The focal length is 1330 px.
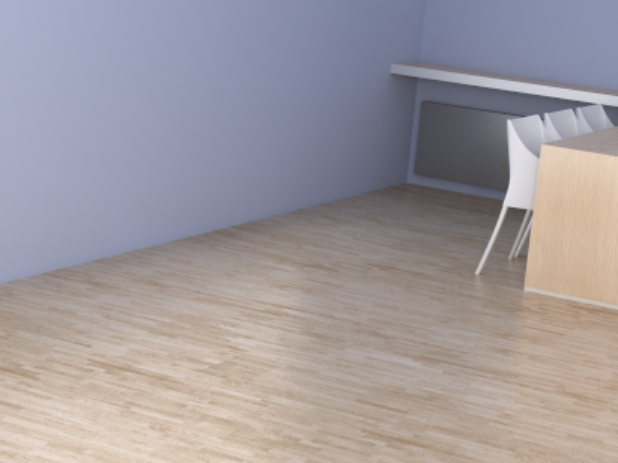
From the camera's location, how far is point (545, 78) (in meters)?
8.62

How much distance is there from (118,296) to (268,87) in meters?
2.04

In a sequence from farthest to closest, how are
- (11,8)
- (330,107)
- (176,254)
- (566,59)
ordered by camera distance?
(566,59)
(330,107)
(176,254)
(11,8)

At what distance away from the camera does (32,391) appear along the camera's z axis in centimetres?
445

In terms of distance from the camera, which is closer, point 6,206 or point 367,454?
point 367,454

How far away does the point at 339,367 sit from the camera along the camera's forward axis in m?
4.96

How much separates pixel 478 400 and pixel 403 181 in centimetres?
454

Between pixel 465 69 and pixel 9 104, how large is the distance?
396cm

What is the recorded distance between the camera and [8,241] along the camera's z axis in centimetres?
570

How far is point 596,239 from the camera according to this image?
619 cm

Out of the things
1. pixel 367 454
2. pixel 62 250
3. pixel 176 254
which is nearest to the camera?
pixel 367 454

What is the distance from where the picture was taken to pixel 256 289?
5.98m

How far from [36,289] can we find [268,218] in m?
2.10

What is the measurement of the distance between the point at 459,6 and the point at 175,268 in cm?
349

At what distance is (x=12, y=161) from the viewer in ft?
18.5

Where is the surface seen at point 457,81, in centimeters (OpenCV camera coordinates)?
(95, -95, 842)

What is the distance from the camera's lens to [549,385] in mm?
4948

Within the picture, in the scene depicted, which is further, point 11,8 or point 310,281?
point 310,281

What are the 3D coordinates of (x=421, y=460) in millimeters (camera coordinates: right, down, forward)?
(347, 703, 4110)

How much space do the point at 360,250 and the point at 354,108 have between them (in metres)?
1.59

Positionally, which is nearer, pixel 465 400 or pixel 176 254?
pixel 465 400

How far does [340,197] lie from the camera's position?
8347mm

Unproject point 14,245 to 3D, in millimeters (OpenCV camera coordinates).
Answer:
(-1220, 56, 5743)
